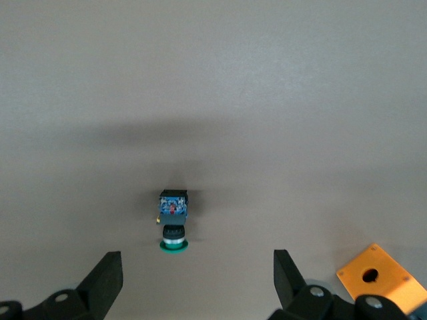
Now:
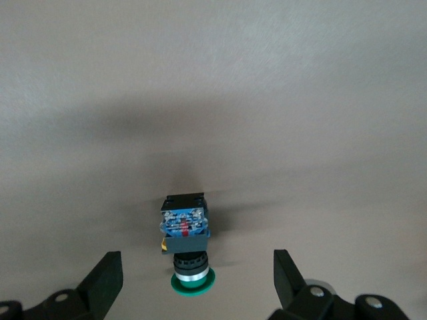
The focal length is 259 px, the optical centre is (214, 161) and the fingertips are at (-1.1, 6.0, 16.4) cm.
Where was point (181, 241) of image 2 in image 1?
[169, 217]
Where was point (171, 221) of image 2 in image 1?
[165, 203]
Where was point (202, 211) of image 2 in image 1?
[184, 199]
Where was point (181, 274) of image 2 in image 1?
[166, 238]
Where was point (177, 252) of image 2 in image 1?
[166, 224]
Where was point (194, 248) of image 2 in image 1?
[176, 223]
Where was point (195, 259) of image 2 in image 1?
[177, 230]
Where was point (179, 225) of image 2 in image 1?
[169, 207]
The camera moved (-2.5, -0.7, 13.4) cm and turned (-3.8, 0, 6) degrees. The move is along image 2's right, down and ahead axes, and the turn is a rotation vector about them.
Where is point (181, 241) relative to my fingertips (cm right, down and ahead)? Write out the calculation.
Same point in image 1: (169, 217)
Lens distortion: small
Corrected for the turn = (169, 217) rotated by (3.8, 0, -6) degrees = (175, 204)
Parallax in y = 204 - 241 = -37 px
Pixels from centre = 204 - 161 = 43 px
Depth = (focal length × move down - pixels from centre × move ahead) / parallax = (259 × (-0.7) - 43 × 13.4) / (-37) = (-181.3 - 576.2) / (-37) = -757.5 / (-37) = 20.5 cm
Right of the camera = (x - centre x) × depth / focal length = (181 - 214) × 20.5 / 259 = -2.6 cm
Down from the camera = (y - centre y) × depth / focal length = (241 - 161) × 20.5 / 259 = 6.3 cm
From the fingertips = (right, down, depth) - fingertips = (-2.6, 6.3, 20.5) - (-1.1, 6.0, 16.4) = (-1.5, 0.3, 4.1) cm
Between the fingers? no
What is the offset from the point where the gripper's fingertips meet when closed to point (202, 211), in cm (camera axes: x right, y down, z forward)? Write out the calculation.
Same point in image 1: (184, 199)
Lens distortion: small
Corrected for the turn = (184, 199) rotated by (3.8, 0, -6) degrees = (187, 185)
Parallax in y = 185 - 211 = -26 px
Pixels from centre = 185 - 161 = 24 px
Depth = (focal length × move down - pixels from centre × move ahead) / parallax = (259 × (-0.7) - 24 × 13.4) / (-26) = (-181.3 - 321.6) / (-26) = -502.9 / (-26) = 19.3 cm
Right of the camera = (x - centre x) × depth / focal length = (202 - 214) × 19.3 / 259 = -0.9 cm
Down from the camera = (y - centre y) × depth / focal length = (211 - 161) × 19.3 / 259 = 3.7 cm
From the fingertips = (right, down, depth) - fingertips = (-0.9, 3.7, 19.3) - (-1.1, 6.0, 16.4) = (0.2, -2.3, 2.9) cm
Between the fingers? no
